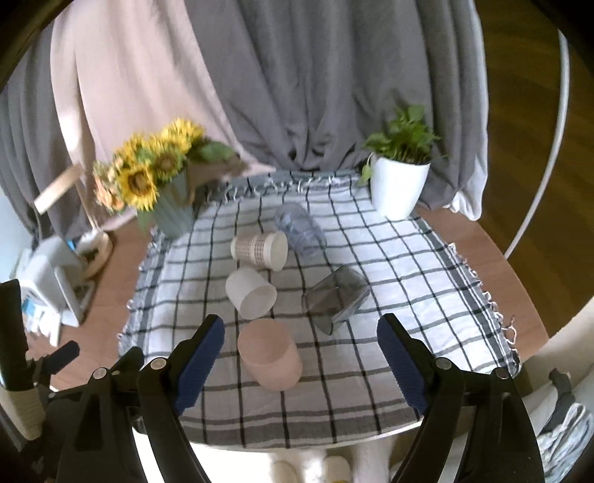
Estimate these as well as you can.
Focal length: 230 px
Q: Say how far the checked cloth at (389, 282) is from the smoky square tumbler at (338, 298). Use centimetres. Tell me briefly.
A: Around 11.2 cm.
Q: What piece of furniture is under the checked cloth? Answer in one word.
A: Table
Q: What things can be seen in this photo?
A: There are several cups, a checked cloth, a vase of sunflowers, a potted green plant, and curtains.
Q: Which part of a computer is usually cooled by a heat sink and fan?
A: The processor (CPU)
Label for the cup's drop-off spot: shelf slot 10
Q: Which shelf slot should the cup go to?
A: Shelf slot 10
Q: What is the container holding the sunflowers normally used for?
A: Displaying flowers
